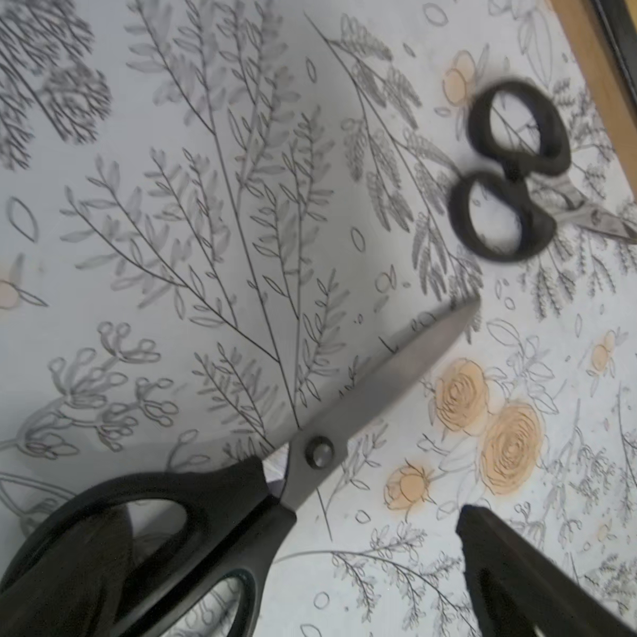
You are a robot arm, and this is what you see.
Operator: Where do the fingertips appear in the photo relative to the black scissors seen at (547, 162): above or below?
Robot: below
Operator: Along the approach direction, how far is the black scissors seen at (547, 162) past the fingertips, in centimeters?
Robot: about 8.6cm
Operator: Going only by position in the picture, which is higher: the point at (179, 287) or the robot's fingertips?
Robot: the point at (179, 287)
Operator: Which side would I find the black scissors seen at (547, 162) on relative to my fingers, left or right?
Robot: right
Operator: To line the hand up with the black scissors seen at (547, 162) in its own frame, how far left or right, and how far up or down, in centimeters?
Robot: right: 10.0cm, then up: 7.7cm
